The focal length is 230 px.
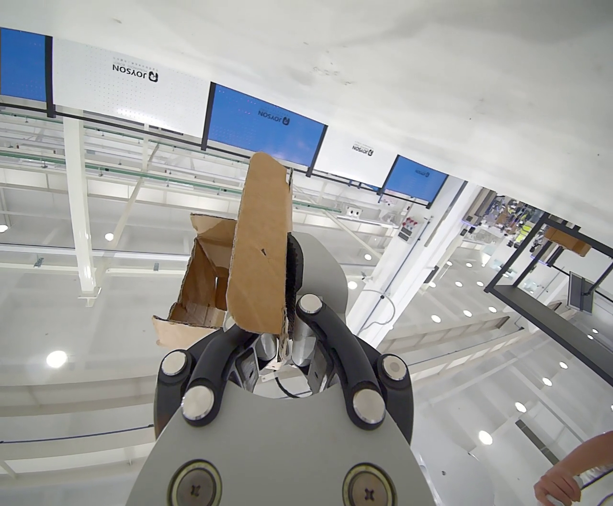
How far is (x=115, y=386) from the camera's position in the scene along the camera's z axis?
2.83 m

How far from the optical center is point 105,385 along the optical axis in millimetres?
2803

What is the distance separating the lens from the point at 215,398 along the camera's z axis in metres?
0.06

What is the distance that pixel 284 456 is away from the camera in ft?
0.17

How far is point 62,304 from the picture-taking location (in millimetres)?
3121

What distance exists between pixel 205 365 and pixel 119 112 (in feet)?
8.78

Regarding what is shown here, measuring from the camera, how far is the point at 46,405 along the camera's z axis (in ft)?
8.16

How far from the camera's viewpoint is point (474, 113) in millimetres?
110

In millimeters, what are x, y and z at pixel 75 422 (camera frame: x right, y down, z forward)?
(-2574, 2154, 2509)

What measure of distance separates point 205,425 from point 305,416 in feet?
0.08

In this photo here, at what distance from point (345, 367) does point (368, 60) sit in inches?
4.79

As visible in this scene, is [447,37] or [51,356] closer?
[447,37]

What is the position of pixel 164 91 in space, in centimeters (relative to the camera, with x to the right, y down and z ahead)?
(-110.8, -128.1, 194.9)

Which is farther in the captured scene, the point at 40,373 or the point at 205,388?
the point at 40,373

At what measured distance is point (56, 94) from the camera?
1783 mm

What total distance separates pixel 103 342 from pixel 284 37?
4167 millimetres

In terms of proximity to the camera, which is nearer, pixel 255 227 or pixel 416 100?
pixel 255 227
